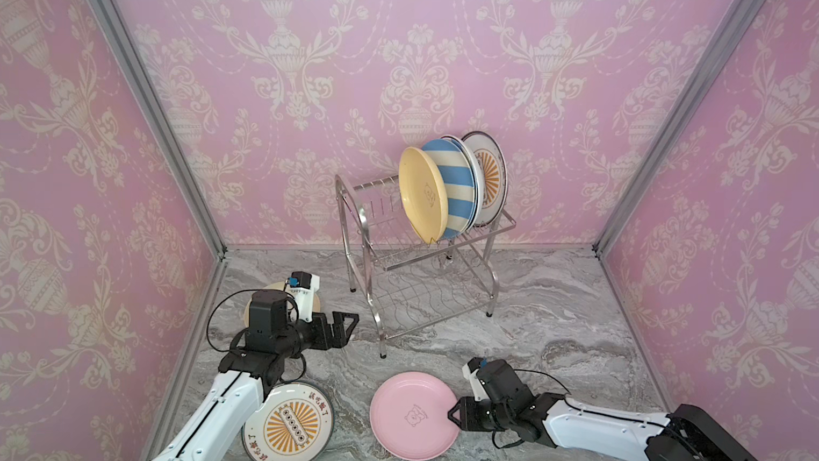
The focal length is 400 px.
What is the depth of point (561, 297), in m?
1.118
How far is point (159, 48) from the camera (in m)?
0.837
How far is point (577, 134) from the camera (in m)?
0.980
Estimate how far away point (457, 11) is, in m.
0.782
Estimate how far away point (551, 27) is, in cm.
80.1
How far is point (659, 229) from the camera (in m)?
1.020
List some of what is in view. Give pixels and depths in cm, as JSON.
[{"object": "blue white striped plate", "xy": [461, 190], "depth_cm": 79.0}, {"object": "yellow plate", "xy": [423, 200], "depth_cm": 86.0}, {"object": "chrome two-tier dish rack", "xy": [409, 284], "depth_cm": 107.6}]
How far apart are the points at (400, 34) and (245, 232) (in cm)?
73.4
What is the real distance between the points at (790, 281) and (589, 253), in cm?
56.0
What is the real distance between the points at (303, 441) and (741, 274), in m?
0.950
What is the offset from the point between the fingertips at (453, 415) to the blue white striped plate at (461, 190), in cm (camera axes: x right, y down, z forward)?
0.1, -47.7, -9.9
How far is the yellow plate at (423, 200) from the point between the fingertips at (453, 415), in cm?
47.8
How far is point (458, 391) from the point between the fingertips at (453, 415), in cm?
6.9
